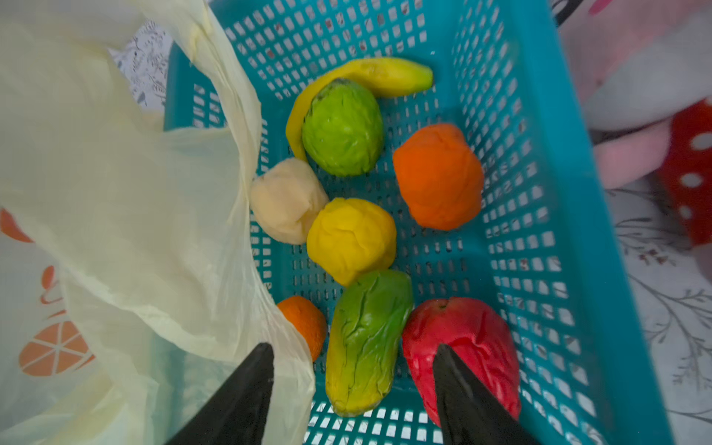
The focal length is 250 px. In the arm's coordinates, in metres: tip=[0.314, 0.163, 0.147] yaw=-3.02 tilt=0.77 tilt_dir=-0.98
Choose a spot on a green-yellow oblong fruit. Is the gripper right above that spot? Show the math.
Green-yellow oblong fruit: at (366, 338)
Where the gripper would land: (391, 326)
Offset right in the picture: about -0.015 m
Offset up in the picture: about -0.007 m
Picture right, in the arm's axes = (cos(yaw), sin(yaw)) = (cos(-3.02), sin(-3.02)) = (-0.993, -0.121)
Picture up, in the arm's axes = (-sin(yaw), cos(yaw)) = (0.121, -0.993)
Move = offset right * picture right + offset up * picture up = -0.015 * (-0.993, -0.121) + (-0.007) * (0.121, -0.993) = (0.014, 0.009) m
Goal = tip + move = (0.314, 0.163) + (0.014, 0.009) = (0.328, 0.172) m
Length of the move = sqrt(0.014^2 + 0.009^2) = 0.017 m
Lined up (within 0.02 m)? 0.017 < 0.02, so yes
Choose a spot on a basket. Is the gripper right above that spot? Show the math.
Basket: at (540, 193)
Where the gripper would land: (391, 326)
Offset right in the picture: about 0.077 m
Offset up in the picture: about 0.063 m
Picture right, in the arm's axes = (cos(yaw), sin(yaw)) = (cos(-3.02), sin(-3.02)) = (-0.993, -0.121)
Picture up, in the arm's axes = (-sin(yaw), cos(yaw)) = (0.121, -0.993)
Move = offset right * picture right + offset up * picture up = 0.077 * (-0.993, -0.121) + 0.063 * (0.121, -0.993) = (-0.069, -0.072) m
Goal = tip + move = (0.314, 0.163) + (-0.069, -0.072) = (0.245, 0.091) m
Length of the move = sqrt((-0.069)^2 + (-0.072)^2) = 0.100 m
Lined up (within 0.02 m)? 0.100 >= 0.02, so no
